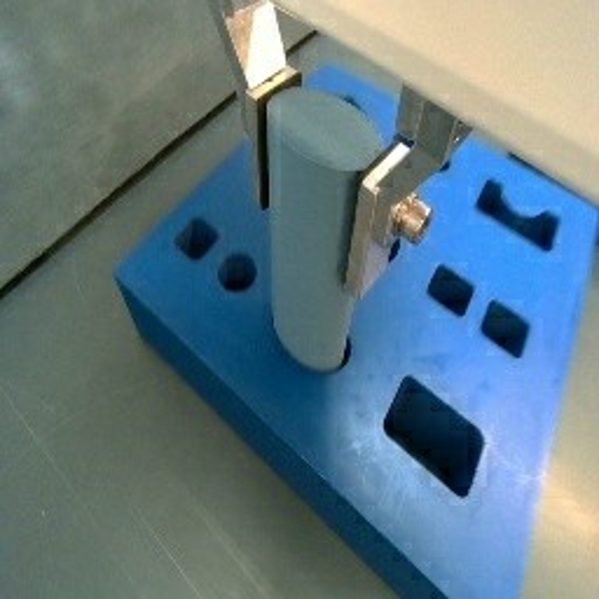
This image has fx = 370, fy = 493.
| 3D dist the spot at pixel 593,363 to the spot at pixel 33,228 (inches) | 16 |
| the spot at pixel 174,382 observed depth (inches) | 9 |
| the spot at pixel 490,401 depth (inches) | 7 |
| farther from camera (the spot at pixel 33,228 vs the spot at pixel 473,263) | spot at pixel 33,228 |
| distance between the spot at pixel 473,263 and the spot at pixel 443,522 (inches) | 5 |
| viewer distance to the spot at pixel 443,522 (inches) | 6 |
